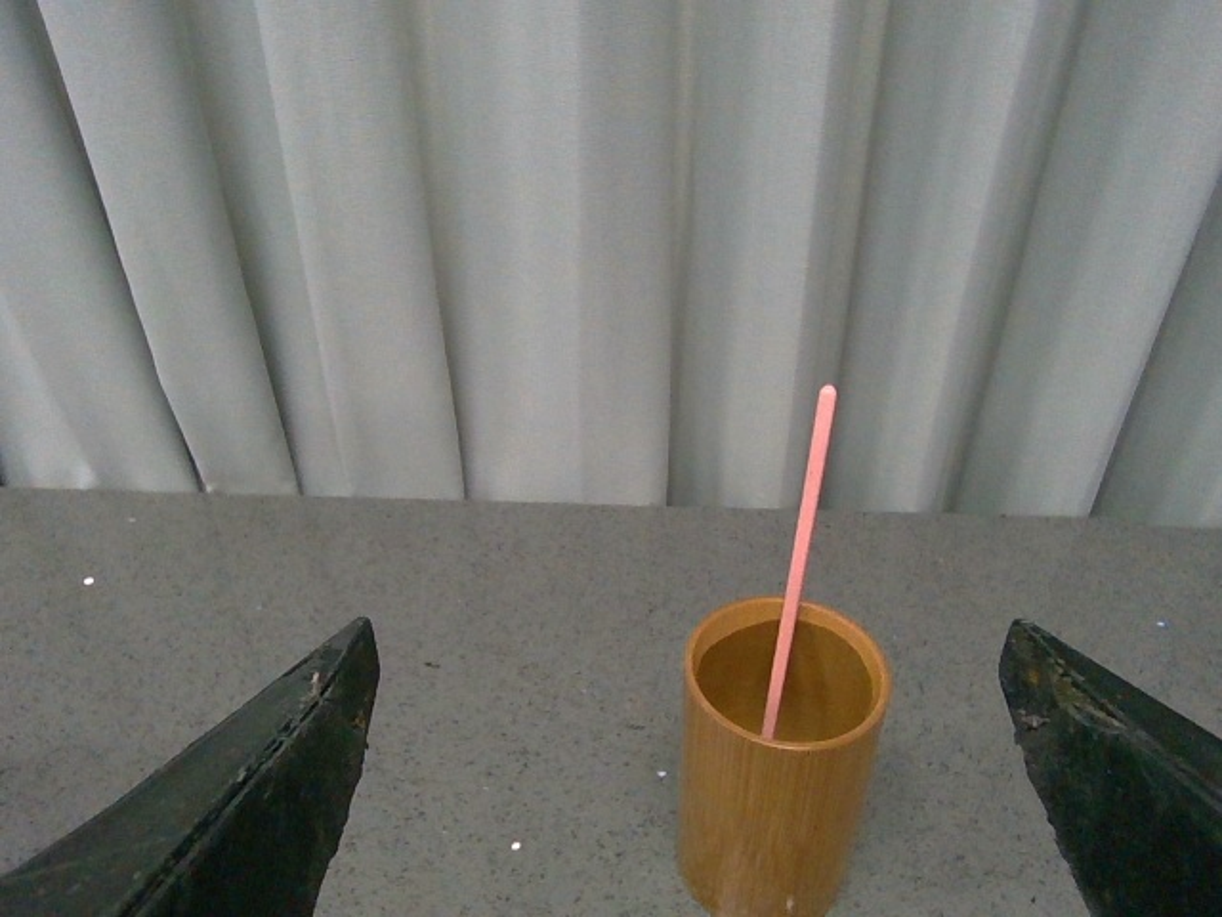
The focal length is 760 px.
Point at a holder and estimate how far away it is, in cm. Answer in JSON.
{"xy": [783, 803], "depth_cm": 28.4}
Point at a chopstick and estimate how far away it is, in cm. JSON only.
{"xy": [799, 566], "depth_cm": 31.1}
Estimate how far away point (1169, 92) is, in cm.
47.2
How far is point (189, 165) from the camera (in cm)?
50.3
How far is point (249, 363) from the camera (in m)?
0.58
